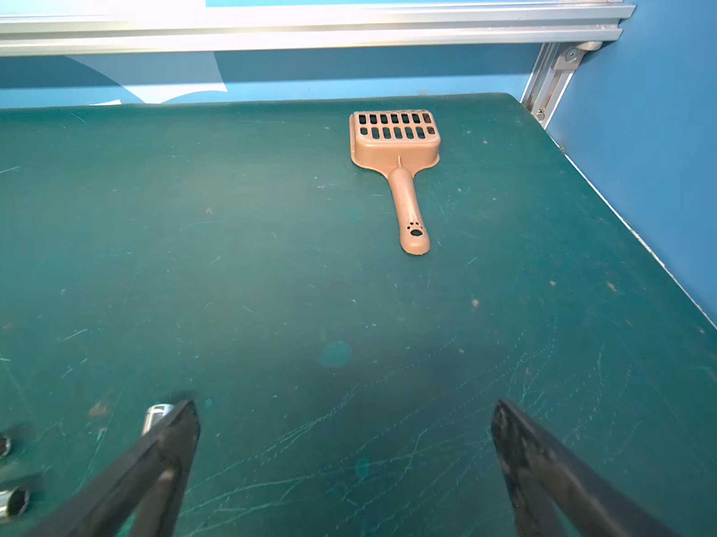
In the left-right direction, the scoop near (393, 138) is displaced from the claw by 0.05 metres to the right.
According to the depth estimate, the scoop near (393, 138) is 0.29 metres from the camera.
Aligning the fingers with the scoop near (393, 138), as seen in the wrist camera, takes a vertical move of 0.05 metres up.
